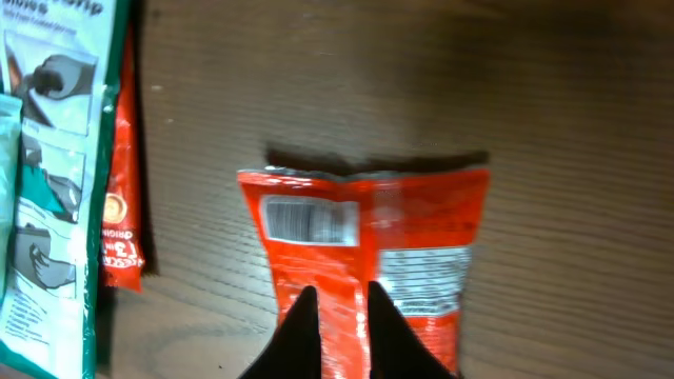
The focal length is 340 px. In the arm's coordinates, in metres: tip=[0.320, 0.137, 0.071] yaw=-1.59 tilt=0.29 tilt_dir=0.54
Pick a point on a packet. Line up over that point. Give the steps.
Packet: at (380, 226)
Spot straight below the gripper: (357, 234)
Error right in the image: about 0.011 m
Error up in the image: about 0.004 m
Image right, in the arm's axes = (cos(yaw), sin(yaw)) = (cos(-1.59), sin(-1.59)) = (-0.019, -1.000)
Image up, in the arm's axes = (-sin(yaw), cos(yaw)) = (1.000, -0.019)
Move = error right * image right + error up * image up = 0.011 * (-0.019, -1.000) + 0.004 * (1.000, -0.019) = (0.004, -0.011) m
Target = tip + move = (0.320, 0.137) + (0.004, -0.011) = (0.324, 0.126) m
Distance to move = sqrt(0.004^2 + (-0.011)^2) = 0.012 m
Lined up already (within 0.02 m)? 0.012 < 0.02, so yes
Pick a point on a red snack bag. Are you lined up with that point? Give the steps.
Red snack bag: at (122, 254)
Spot straight below the gripper: (357, 234)
Error right in the image: about -0.131 m
Error up in the image: about -0.021 m
Image right, in the arm's axes = (cos(yaw), sin(yaw)) = (cos(-1.59), sin(-1.59)) = (-0.019, -1.000)
Image up, in the arm's axes = (-sin(yaw), cos(yaw)) = (1.000, -0.019)
Move = error right * image right + error up * image up = -0.131 * (-0.019, -1.000) + (-0.021) * (1.000, -0.019) = (-0.019, 0.131) m
Target = tip + move = (0.320, 0.137) + (-0.019, 0.131) = (0.301, 0.268) m
Distance to move = sqrt((-0.019)^2 + 0.131^2) = 0.132 m
Lined up (within 0.02 m)? 0.132 >= 0.02, so no
